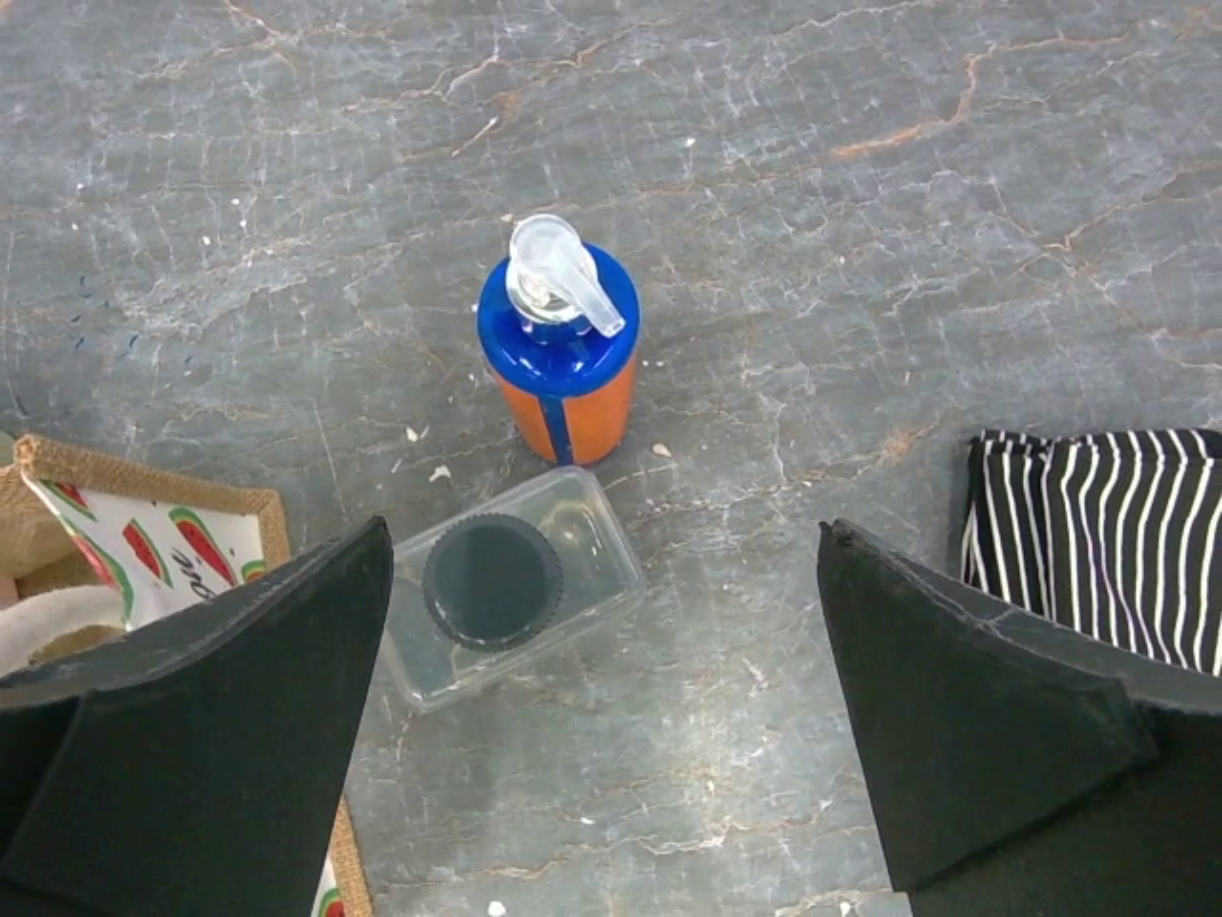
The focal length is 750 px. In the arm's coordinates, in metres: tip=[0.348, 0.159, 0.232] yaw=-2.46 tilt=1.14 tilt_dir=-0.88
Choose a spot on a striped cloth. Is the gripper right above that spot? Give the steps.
Striped cloth: pixel (1093, 530)
Spot straight below the gripper: (604, 572)
Offset right in the image ≈ 0.215 m
Offset up in the image ≈ 0.032 m
Image right, in the arm's axes = (cos(yaw), sin(yaw)) = (cos(-2.46), sin(-2.46)) = (-0.777, -0.630)
Image up, in the arm's axes = (-sin(yaw), cos(yaw)) = (0.630, -0.777)
Move = offset right × image right + offset up × image up = 0.215 × (-0.777, -0.630) + 0.032 × (0.630, -0.777) = (-0.147, -0.160) m
New position = tip + move = (0.348, 0.159) + (-0.147, -0.160) = (0.201, -0.001) m
Distance to move = √((-0.147)² + (-0.160)²) = 0.217 m
Lined up (within 0.02 m)? 0.217 ≥ 0.02, so no
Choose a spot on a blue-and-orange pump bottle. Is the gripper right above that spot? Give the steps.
Blue-and-orange pump bottle: pixel (558, 316)
Spot straight below the gripper: (604, 572)
Offset right in the image ≈ -0.014 m
Offset up in the image ≈ 0.077 m
Image right, in the arm's axes = (cos(yaw), sin(yaw)) = (cos(-2.46), sin(-2.46)) = (-0.777, -0.630)
Image up, in the arm's axes = (-sin(yaw), cos(yaw)) = (0.630, -0.777)
Move = offset right × image right + offset up × image up = -0.014 × (-0.777, -0.630) + 0.077 × (0.630, -0.777) = (0.059, -0.051) m
New position = tip + move = (0.348, 0.159) + (0.059, -0.051) = (0.407, 0.108) m
Distance to move = √(0.059² + (-0.051)²) = 0.078 m
Lined up (within 0.02 m)? 0.078 ≥ 0.02, so no
